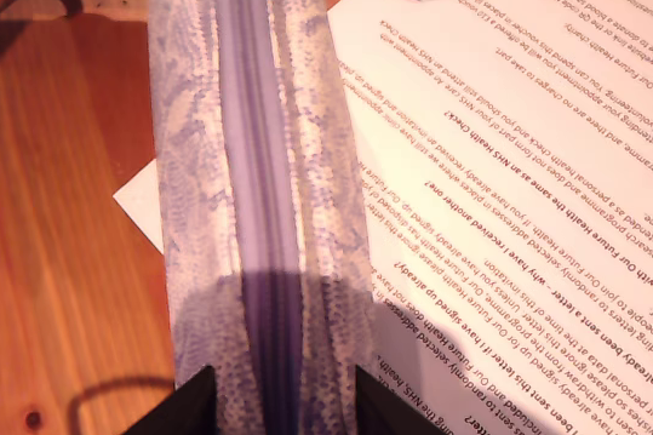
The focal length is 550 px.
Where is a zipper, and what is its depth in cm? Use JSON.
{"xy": [253, 120], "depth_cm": 11.8}
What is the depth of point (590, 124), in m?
0.199
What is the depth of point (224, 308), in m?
0.107
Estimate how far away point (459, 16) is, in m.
0.219
